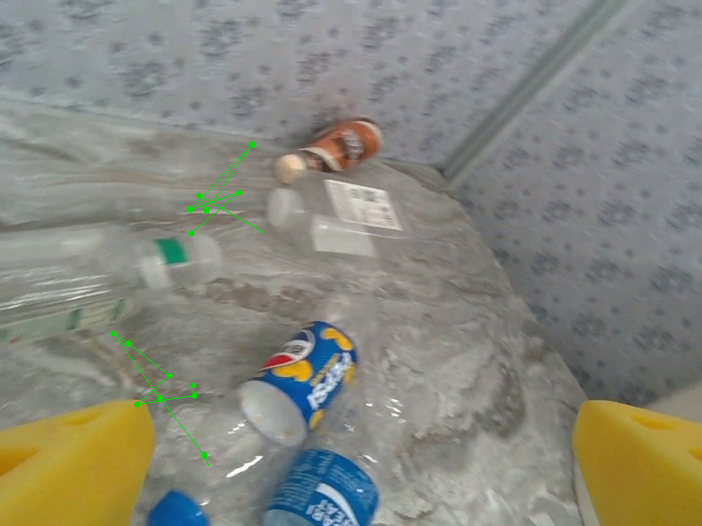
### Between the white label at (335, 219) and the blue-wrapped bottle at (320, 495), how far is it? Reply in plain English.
That's roughly 10.2 inches.

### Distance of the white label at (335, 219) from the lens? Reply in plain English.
Roughly 17.2 inches from the viewpoint.

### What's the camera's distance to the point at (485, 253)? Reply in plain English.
26.8 inches, roughly.

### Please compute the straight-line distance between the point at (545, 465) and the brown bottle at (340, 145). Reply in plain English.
Just about 17.2 inches.

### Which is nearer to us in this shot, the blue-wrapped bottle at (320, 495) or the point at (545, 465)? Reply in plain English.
The blue-wrapped bottle at (320, 495), it seems.

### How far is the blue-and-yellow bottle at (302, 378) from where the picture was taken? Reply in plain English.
Roughly 11.6 inches.

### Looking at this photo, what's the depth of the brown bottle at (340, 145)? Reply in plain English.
Roughly 20.9 inches.

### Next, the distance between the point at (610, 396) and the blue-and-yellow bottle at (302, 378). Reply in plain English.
Approximately 22.1 inches.

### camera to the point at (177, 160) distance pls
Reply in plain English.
The camera is 17.1 inches from the point at (177, 160).

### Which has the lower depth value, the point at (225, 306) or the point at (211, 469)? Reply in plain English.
Looks like the point at (211, 469).

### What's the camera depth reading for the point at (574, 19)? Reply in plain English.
I'd estimate 24.5 inches.

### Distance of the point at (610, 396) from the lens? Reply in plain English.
I'd say 25.4 inches.

